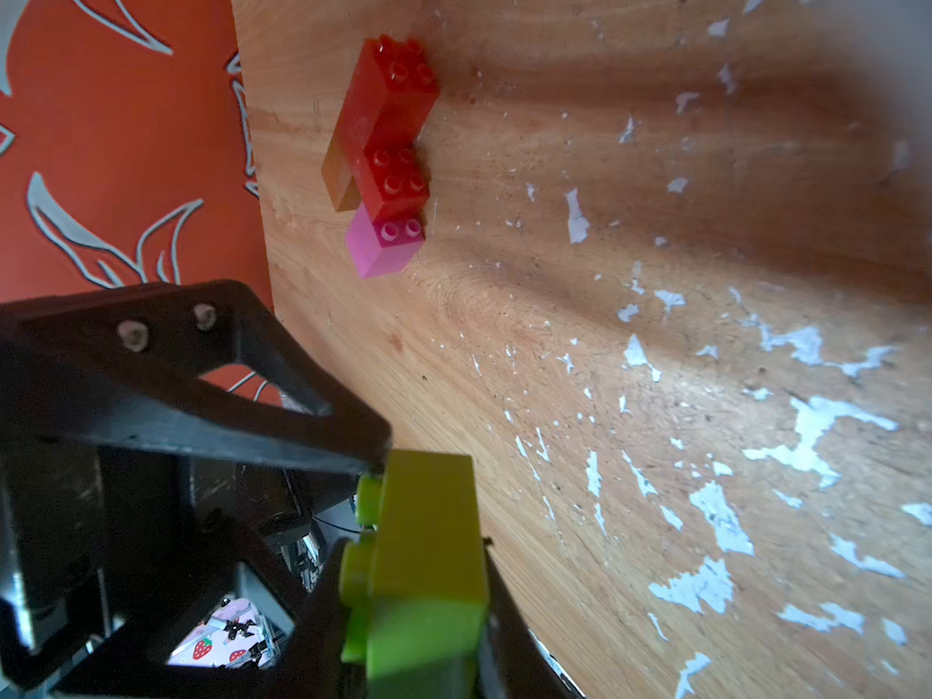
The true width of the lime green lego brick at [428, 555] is 2.0cm.
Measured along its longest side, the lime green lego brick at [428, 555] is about 2.9cm.
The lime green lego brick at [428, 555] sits 7.3cm from the camera.
